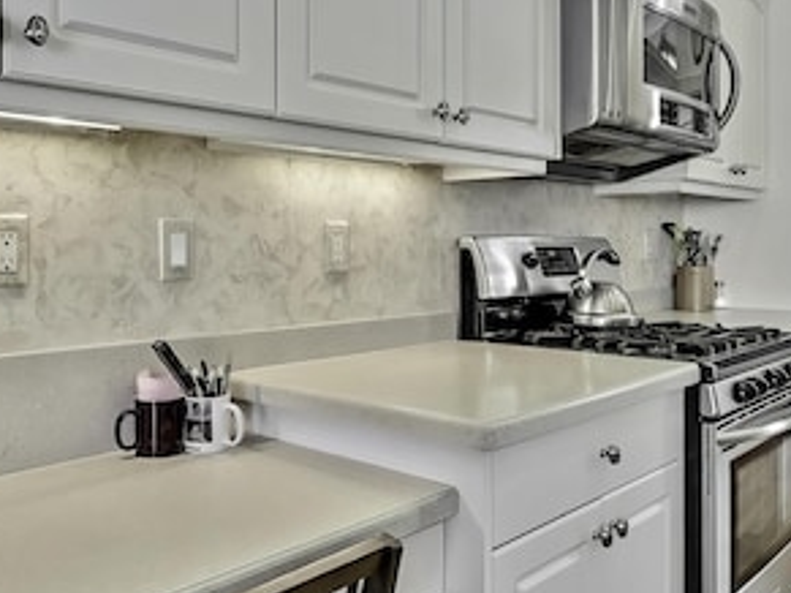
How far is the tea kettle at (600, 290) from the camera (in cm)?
239.6
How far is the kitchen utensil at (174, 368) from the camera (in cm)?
142.3
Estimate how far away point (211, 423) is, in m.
1.432
